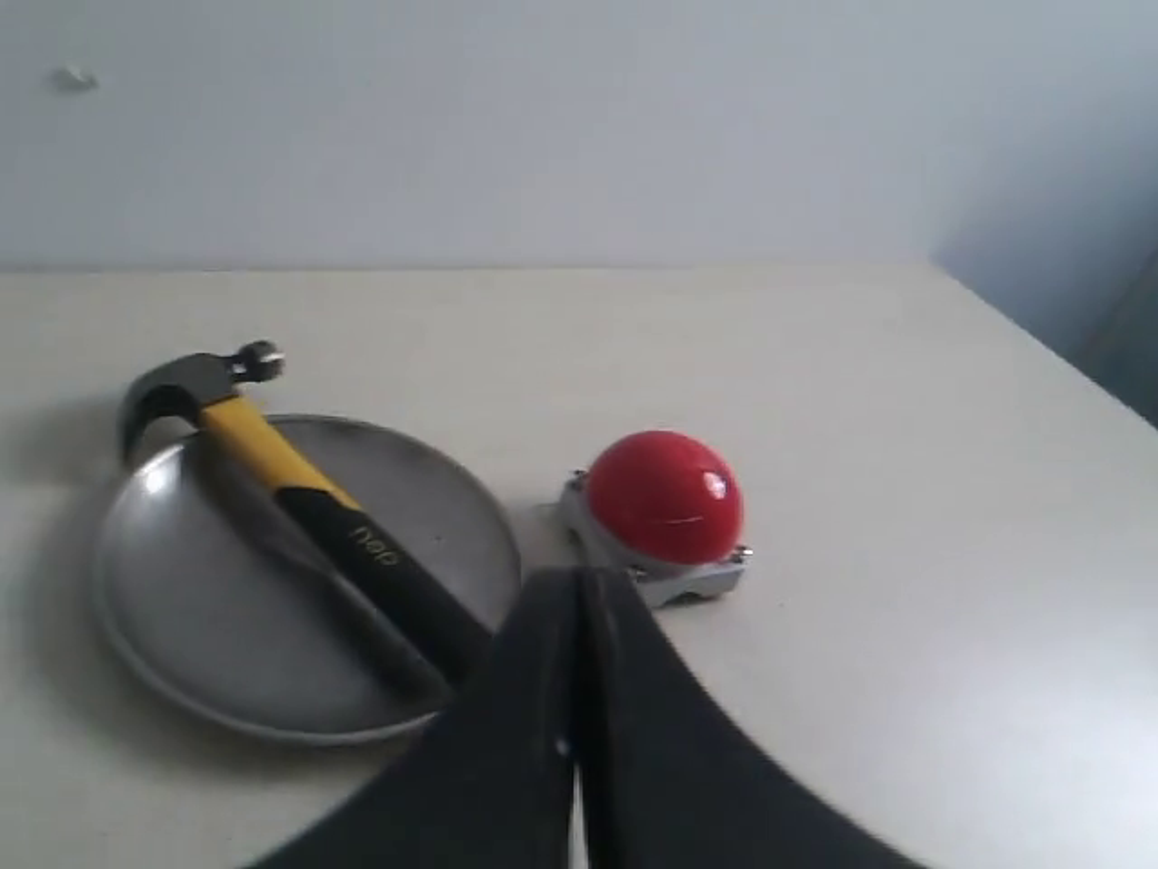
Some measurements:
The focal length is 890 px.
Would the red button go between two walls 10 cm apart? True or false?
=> true
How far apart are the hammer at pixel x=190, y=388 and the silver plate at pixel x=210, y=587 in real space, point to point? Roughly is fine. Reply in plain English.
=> The 3D distance between the hammer at pixel x=190, y=388 and the silver plate at pixel x=210, y=587 comes to 11 cm.
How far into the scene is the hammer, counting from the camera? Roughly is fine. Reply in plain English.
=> The depth at the hammer is 47 cm.
